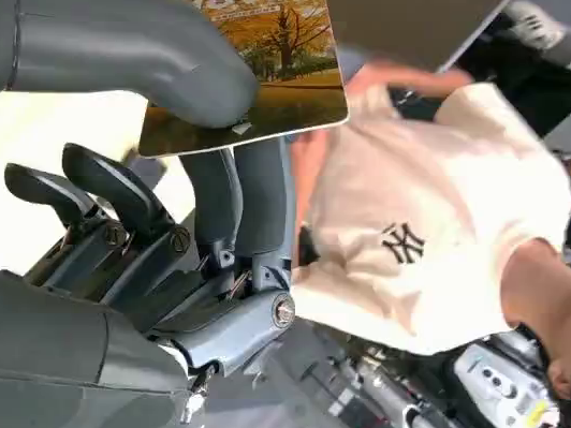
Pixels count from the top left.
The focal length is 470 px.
> What is the distance between the camera and the spot at pixel (99,112)?
44.2 cm.
> Work out whether the spot at pixel (347,24) or the spot at pixel (397,390) is the more distant one.
The spot at pixel (397,390).
> How far from the camera would you say the spot at pixel (129,143) is?
49.6 cm.
> I'd like to know which is nearer the camera: the spot at pixel (92,135) or the spot at pixel (430,37).
The spot at pixel (430,37).
> What's the depth of the spot at pixel (449,38) in this frame?
27.9 cm.
> What's the distance between the spot at pixel (449,38) and the spot at pixel (99,112)?
32.2 cm.
